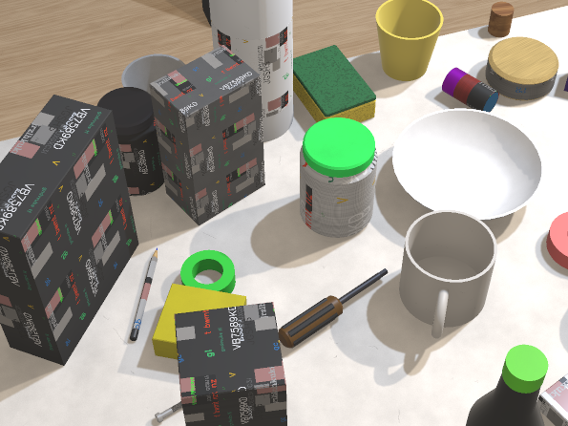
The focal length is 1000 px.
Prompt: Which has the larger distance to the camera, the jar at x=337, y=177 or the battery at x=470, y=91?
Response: The battery.

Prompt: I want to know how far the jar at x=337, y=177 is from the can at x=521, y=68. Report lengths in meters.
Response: Around 0.332 meters.

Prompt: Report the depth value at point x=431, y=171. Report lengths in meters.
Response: Around 1.125 meters.

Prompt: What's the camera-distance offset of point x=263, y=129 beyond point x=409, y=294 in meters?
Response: Around 0.156 meters.

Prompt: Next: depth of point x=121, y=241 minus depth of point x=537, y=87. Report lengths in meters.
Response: Around -0.161 meters.

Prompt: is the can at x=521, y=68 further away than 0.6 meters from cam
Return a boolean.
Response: True

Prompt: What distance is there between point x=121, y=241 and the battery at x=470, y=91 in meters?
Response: Around 0.448 meters.

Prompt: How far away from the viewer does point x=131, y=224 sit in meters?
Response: Around 1.033 meters.

